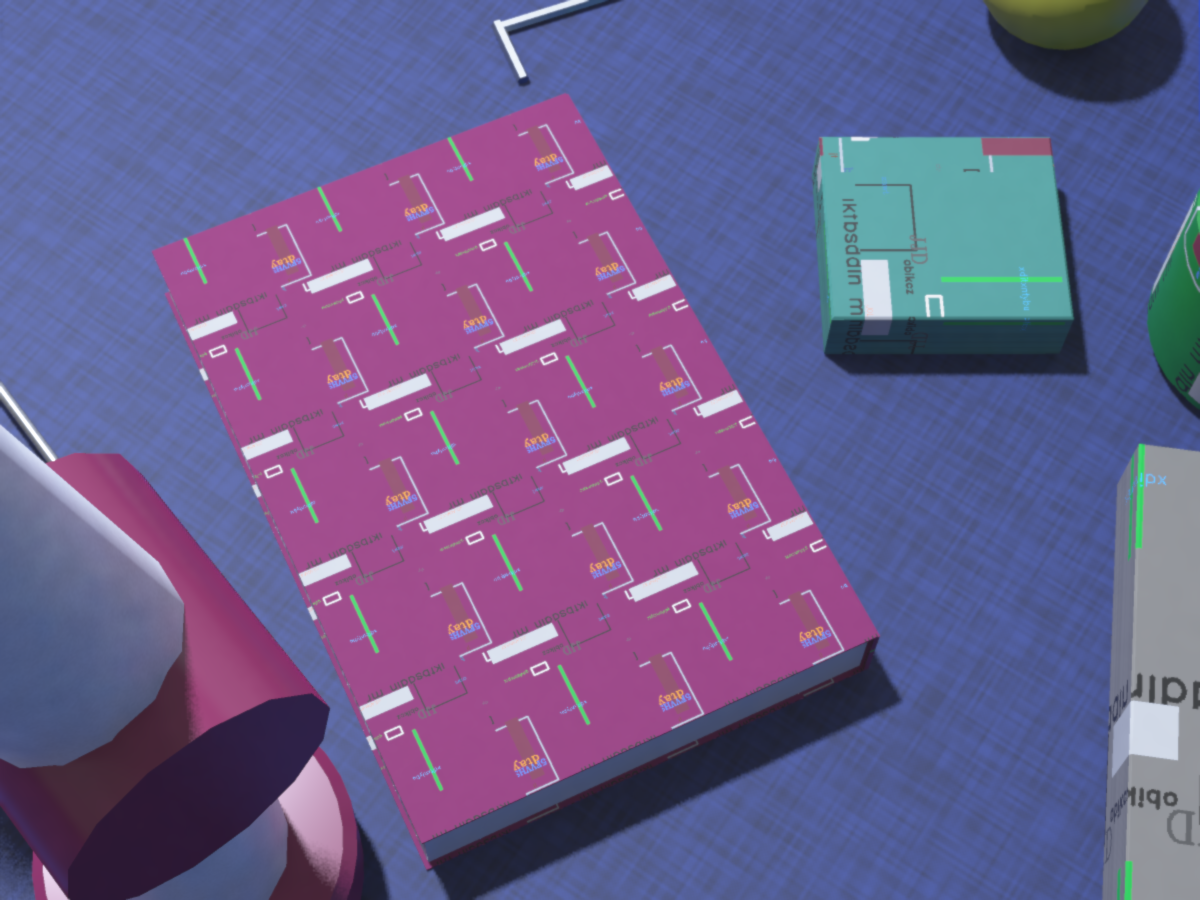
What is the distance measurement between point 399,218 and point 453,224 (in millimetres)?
19

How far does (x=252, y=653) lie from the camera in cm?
51.2

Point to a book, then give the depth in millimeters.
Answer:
(509, 475), 726 millimeters

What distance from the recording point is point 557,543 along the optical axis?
71.6cm

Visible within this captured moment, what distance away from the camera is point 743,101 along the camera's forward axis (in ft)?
2.733

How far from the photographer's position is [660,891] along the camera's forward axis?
0.695 meters

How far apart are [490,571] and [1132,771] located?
212 mm

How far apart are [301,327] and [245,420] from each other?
4.0 cm

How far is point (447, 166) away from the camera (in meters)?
0.781

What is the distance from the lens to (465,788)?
67.8cm

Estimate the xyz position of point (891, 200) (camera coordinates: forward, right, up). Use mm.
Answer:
(783, 104, 89)

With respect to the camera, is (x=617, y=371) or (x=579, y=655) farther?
(x=617, y=371)

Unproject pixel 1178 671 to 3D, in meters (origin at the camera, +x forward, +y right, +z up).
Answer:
(0.696, 0.184, -0.070)

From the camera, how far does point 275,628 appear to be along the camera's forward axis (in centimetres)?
73.2

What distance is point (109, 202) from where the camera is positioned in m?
0.807

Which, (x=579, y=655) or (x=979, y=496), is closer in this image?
(x=579, y=655)

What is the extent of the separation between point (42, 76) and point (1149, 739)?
47.2 cm

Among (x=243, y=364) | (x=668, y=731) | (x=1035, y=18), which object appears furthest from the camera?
(x=1035, y=18)
